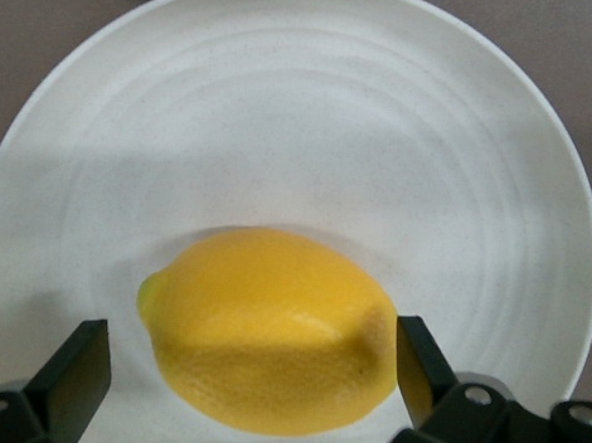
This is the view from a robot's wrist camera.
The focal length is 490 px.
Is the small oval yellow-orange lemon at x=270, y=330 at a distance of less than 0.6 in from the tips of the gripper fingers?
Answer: no
